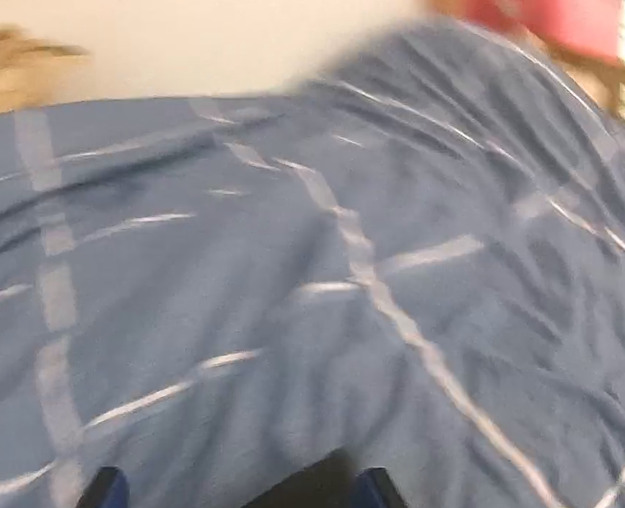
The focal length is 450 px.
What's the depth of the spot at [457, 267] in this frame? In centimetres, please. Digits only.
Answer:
43.3
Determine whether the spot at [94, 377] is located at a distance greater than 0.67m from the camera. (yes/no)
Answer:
no
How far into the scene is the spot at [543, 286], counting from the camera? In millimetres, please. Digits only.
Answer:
403
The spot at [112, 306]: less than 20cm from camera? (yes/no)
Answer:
no
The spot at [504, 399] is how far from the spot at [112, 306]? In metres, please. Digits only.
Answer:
0.347
